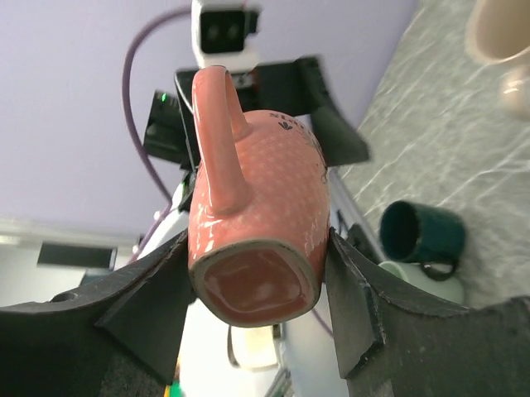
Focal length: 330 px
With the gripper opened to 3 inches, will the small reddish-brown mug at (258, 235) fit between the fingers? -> Yes
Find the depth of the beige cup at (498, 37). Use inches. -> 12.5 inches
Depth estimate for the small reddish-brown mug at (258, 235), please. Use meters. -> 0.107 meters
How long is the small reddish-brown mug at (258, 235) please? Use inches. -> 3.8 inches
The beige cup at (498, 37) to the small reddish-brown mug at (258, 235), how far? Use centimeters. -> 35.6 centimeters
